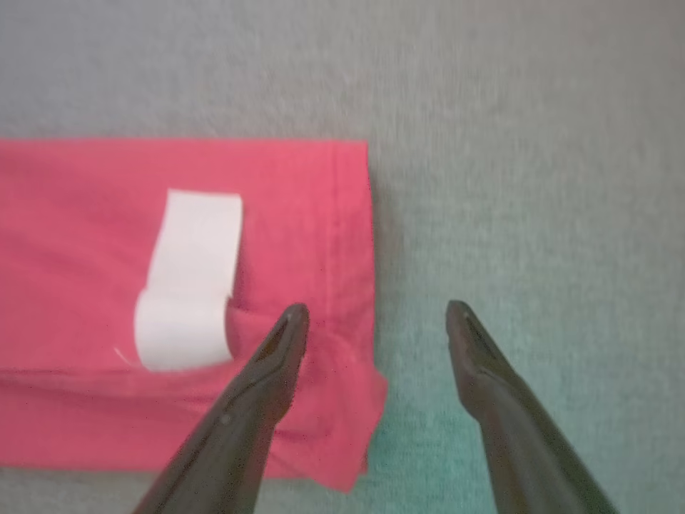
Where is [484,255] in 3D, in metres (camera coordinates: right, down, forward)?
(0.062, -0.001, 0.150)

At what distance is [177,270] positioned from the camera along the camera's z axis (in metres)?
0.15

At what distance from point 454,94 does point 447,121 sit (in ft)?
0.06

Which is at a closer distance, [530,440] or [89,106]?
[530,440]

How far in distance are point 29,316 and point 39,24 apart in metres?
0.21

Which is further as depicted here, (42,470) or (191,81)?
(191,81)

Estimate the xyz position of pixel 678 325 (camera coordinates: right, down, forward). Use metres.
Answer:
(0.139, 0.028, 0.130)

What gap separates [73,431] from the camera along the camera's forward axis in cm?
14.6

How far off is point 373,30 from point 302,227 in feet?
0.42

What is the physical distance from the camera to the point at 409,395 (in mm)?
138

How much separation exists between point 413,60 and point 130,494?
0.24 m

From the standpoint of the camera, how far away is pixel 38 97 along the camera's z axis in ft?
0.69

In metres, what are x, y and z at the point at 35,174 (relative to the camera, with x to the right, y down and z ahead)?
(-0.139, -0.037, 0.169)

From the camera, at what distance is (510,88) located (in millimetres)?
178

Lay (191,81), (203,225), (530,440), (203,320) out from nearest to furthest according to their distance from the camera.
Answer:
1. (530,440)
2. (203,320)
3. (203,225)
4. (191,81)

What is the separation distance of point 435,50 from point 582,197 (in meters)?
0.11

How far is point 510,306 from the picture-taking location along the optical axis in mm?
141

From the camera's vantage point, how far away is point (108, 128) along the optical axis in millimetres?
194

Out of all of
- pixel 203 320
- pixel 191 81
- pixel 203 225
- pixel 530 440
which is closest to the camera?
pixel 530 440

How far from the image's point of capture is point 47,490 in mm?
142

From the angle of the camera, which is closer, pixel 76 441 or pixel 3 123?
pixel 76 441

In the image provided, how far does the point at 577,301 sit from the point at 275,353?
0.414 feet

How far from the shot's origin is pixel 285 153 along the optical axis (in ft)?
0.54
